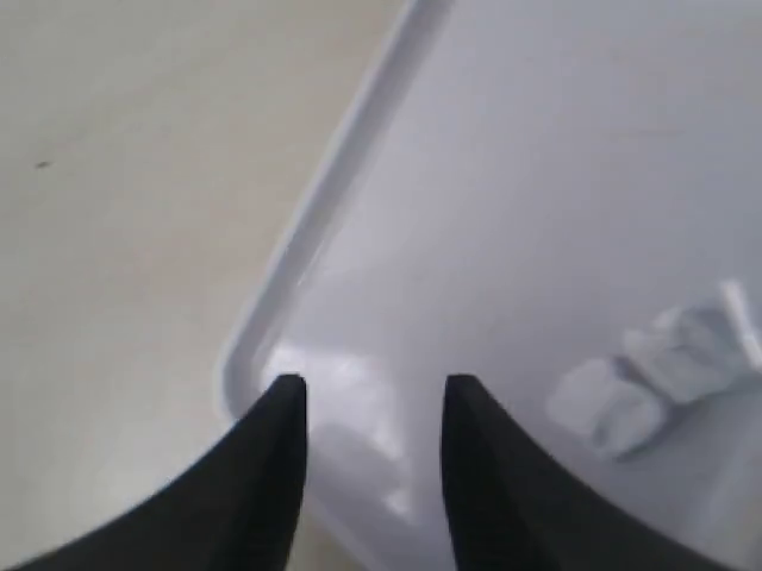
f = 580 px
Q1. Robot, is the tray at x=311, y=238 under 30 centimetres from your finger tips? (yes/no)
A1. Yes.

